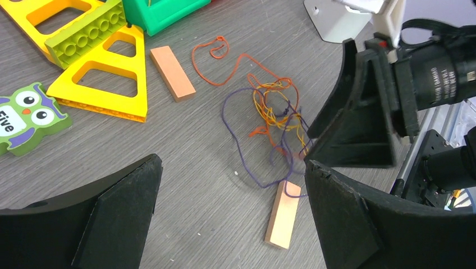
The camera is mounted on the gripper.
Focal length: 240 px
forward gap from the fingertips along the approach axis to the wooden block at (181,88) (millimetres)	153
the wooden block at (181,88) lateral side relative to the gripper	left
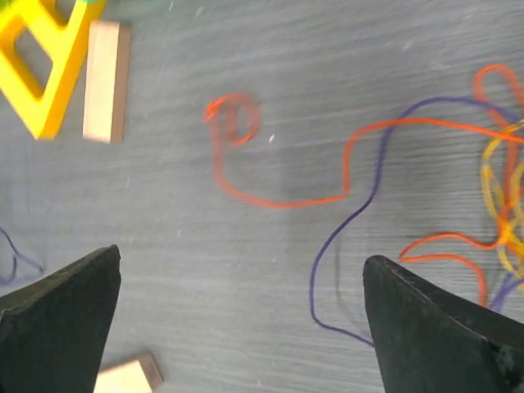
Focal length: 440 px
forward gap from the fingertips along the approach axis to the wooden block at (108,34) (millimetres)	189
the wooden block at (108,34) lateral side relative to the gripper	left
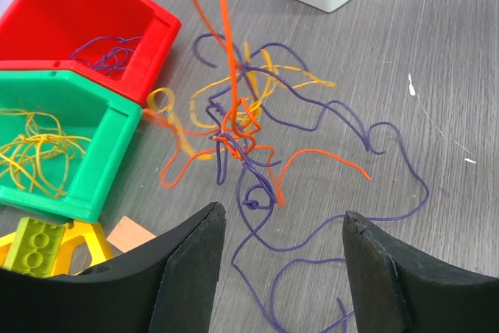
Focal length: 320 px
forward gap from the fingertips along the approach axis to the red bin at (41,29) (millimetres)	286
the red bin lateral side relative to the gripper	left
